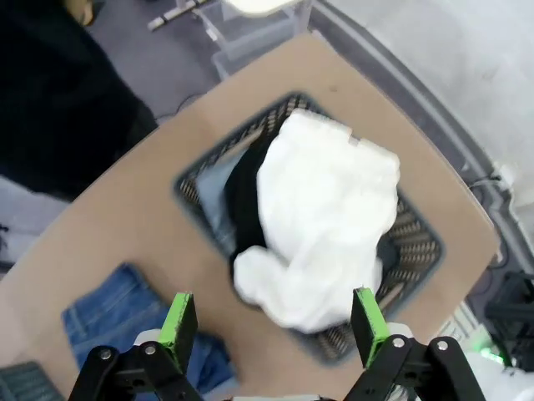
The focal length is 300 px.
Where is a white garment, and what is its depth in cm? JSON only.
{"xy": [327, 185], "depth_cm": 25.4}
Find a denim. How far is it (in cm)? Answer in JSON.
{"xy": [123, 308], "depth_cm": 40.3}
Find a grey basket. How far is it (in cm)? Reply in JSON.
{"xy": [421, 250], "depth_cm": 38.7}
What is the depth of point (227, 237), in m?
0.37
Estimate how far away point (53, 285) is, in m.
0.43
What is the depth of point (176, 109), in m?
1.48
